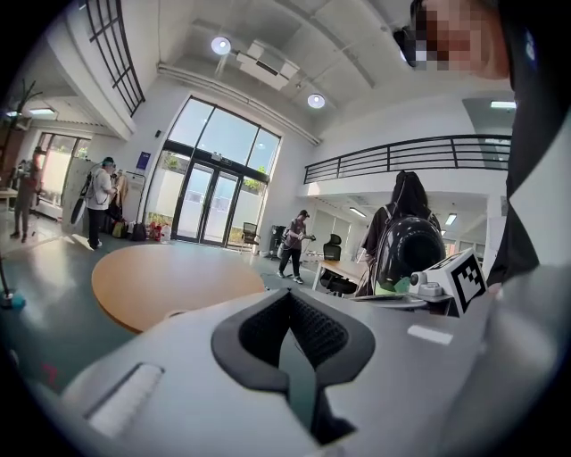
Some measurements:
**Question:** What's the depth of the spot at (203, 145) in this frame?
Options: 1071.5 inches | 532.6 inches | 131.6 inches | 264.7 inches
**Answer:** 131.6 inches

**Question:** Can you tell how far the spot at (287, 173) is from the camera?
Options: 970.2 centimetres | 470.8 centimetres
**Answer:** 470.8 centimetres

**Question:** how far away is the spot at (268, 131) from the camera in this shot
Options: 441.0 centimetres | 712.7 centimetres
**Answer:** 441.0 centimetres

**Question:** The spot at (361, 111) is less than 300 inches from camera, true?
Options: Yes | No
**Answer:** Yes

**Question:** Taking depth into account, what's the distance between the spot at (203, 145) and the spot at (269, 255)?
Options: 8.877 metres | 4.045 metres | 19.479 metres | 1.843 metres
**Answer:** 4.045 metres

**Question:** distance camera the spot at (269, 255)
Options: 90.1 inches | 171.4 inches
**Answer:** 171.4 inches

